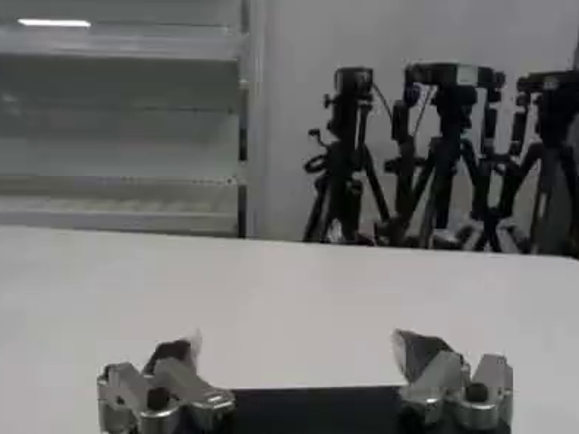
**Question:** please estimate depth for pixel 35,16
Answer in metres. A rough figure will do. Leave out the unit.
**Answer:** 1.4

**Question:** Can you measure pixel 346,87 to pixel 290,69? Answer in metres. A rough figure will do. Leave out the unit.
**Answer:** 0.5

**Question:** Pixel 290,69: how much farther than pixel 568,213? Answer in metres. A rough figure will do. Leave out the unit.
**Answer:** 0.3

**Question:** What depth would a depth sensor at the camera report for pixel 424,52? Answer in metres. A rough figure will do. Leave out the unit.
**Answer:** 1.6

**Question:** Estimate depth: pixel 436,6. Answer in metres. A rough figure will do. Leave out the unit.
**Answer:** 1.5

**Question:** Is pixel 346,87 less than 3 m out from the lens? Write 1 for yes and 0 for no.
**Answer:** 1

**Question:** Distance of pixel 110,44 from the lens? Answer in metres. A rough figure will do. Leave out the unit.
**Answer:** 1.0

